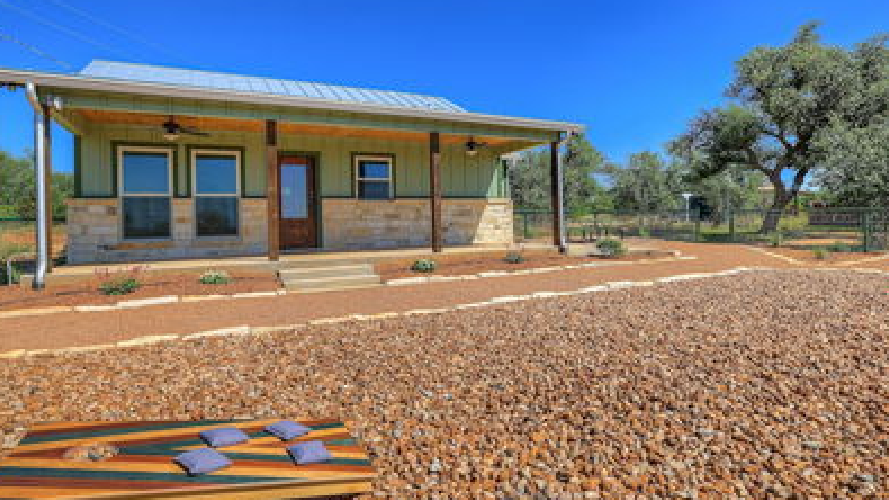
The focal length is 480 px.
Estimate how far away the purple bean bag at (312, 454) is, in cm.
198.3
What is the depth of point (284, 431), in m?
2.185
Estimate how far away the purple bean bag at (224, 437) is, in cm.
205.3
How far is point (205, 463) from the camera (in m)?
1.809
